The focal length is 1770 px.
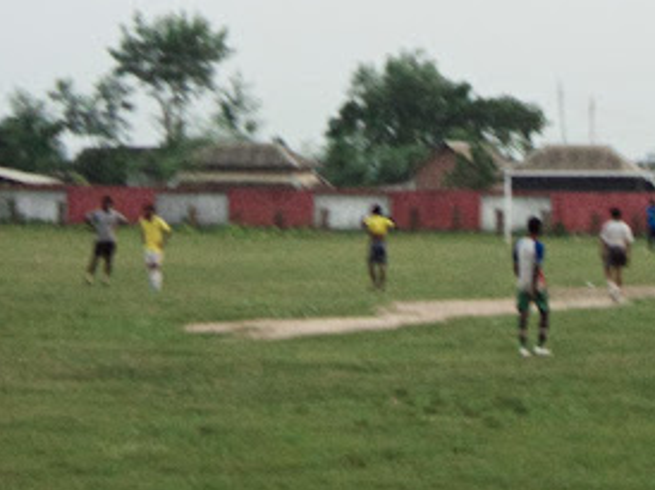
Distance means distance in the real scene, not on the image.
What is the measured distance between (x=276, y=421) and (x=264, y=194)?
2324 inches

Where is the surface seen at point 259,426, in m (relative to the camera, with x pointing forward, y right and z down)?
(15.70, -0.59, 1.60)

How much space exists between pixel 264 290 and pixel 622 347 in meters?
12.7

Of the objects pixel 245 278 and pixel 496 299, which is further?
pixel 245 278

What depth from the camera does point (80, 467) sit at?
13481 millimetres

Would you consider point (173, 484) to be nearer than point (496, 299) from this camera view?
Yes

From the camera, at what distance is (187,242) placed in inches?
2428

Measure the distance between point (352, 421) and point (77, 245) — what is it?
42018 mm

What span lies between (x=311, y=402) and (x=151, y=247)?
55.0 feet

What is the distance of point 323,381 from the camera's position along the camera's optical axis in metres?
19.3

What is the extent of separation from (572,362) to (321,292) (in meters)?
13.2

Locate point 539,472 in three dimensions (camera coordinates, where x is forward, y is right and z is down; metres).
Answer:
(13.26, 1.59, 1.71)

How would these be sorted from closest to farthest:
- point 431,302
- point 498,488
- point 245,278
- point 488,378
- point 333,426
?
1. point 498,488
2. point 333,426
3. point 488,378
4. point 431,302
5. point 245,278

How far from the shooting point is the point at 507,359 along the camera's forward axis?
21550mm

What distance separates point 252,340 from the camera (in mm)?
23998

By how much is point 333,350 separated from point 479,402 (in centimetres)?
553

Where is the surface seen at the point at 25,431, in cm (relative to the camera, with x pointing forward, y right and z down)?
(1538, -256, 158)

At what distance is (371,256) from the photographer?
34051 millimetres

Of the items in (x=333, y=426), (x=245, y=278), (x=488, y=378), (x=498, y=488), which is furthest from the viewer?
(x=245, y=278)

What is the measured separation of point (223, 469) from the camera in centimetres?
1340

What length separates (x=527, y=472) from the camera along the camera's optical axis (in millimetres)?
13241

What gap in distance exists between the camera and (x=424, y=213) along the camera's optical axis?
241 ft

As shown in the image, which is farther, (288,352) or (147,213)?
(147,213)
